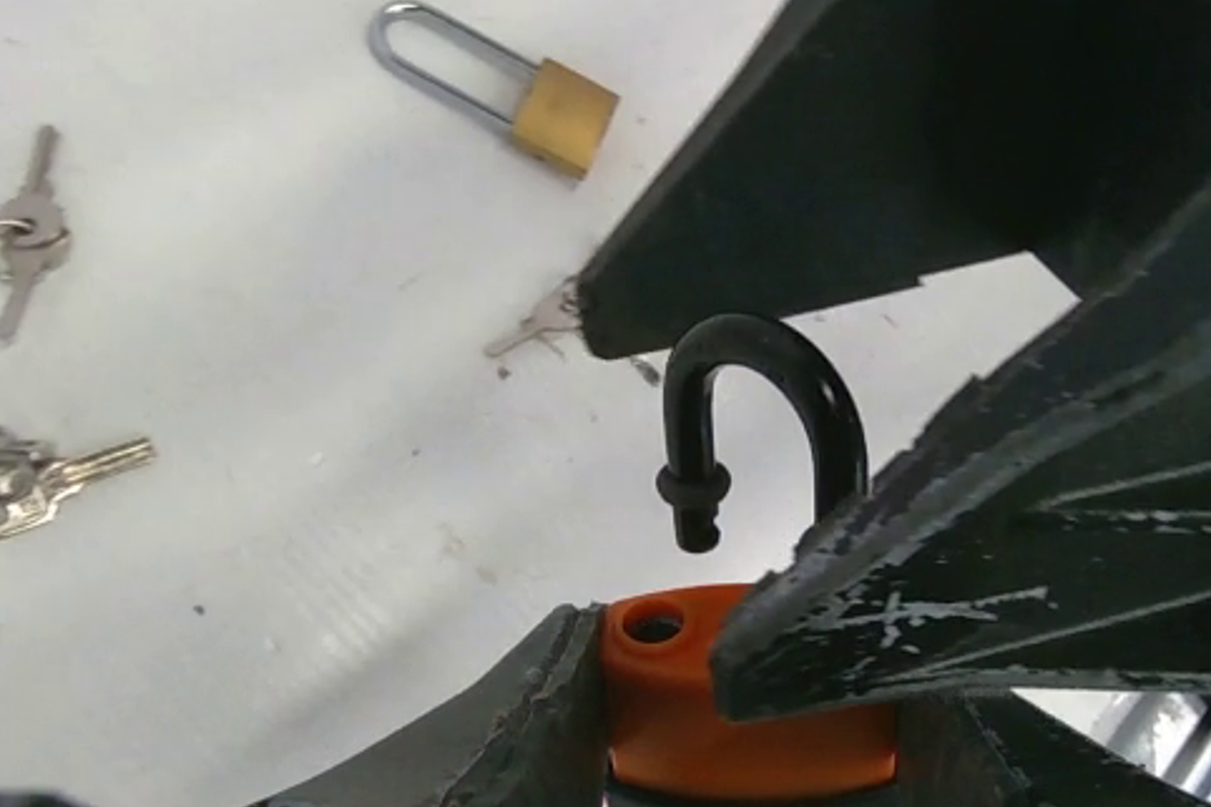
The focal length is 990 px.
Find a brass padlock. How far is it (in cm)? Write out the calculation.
Position in the image: (561, 119)
Edges: (378, 18), (601, 139)
Apparent size = √((601 − 378)² + (139 − 18)²) = 254 px
Physical size ≈ 7.4 cm
Depth = focal length × physical size / apparent size = 990 × 7.4 / 254 = 28.8 cm
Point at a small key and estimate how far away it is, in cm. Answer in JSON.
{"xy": [3, 514], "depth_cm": 23.1}
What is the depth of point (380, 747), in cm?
9.1
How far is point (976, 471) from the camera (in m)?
0.085
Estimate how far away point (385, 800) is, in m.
0.077
